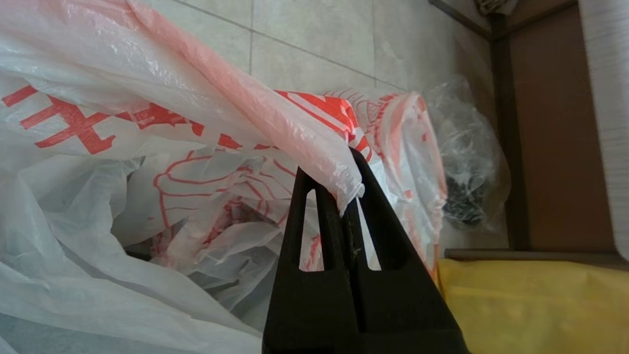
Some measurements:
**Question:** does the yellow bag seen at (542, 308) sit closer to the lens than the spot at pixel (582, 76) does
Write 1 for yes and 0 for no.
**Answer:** 1

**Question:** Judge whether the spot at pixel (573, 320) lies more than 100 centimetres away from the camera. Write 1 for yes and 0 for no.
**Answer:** 0

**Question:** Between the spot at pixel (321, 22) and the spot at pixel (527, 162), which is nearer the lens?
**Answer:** spot at pixel (321, 22)

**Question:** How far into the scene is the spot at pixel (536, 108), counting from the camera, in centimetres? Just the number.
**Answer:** 107.6

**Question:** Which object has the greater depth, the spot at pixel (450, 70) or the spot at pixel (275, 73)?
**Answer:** spot at pixel (450, 70)

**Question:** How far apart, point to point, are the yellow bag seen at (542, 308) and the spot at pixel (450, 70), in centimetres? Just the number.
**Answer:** 64.3

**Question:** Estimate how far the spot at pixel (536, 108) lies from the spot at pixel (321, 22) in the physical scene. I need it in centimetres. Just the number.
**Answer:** 69.5

